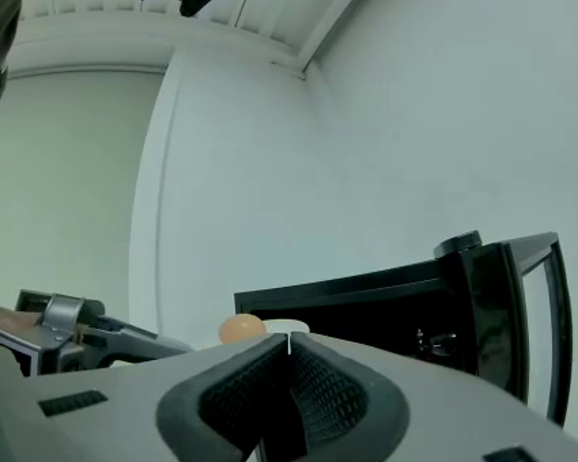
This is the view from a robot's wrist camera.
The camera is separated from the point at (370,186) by 103.6 cm.
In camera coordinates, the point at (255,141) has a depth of 102.9 cm.
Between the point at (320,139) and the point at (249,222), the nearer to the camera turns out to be the point at (249,222).
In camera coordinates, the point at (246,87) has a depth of 116.2 cm.
